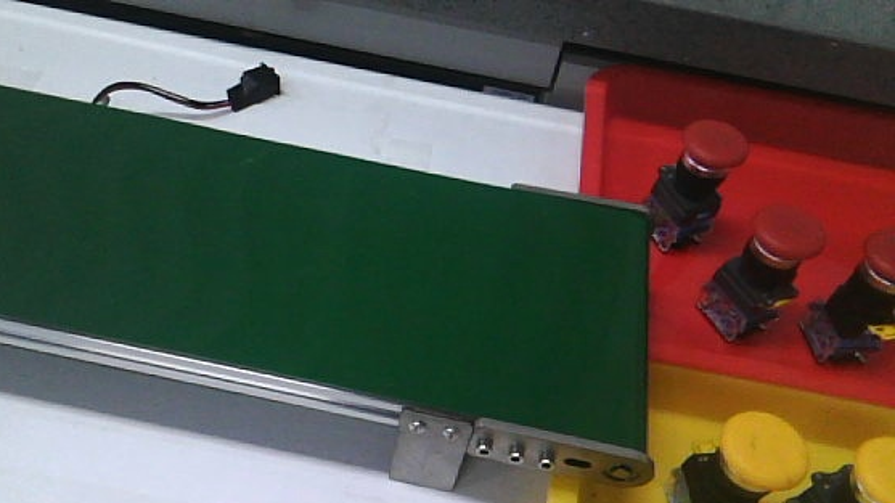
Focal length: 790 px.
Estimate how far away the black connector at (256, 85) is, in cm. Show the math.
Real span ~ 3.9 cm
Opposite edges: (229, 97), (279, 76)
Span in pixels = sqrt((279 - 229)**2 + (97 - 76)**2) = 54 px
Depth = focal length * real span / span in pixels = 790 * 3.9 / 54 = 57.1 cm
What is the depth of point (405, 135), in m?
0.553
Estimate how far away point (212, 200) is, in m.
0.410
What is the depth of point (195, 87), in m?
0.565
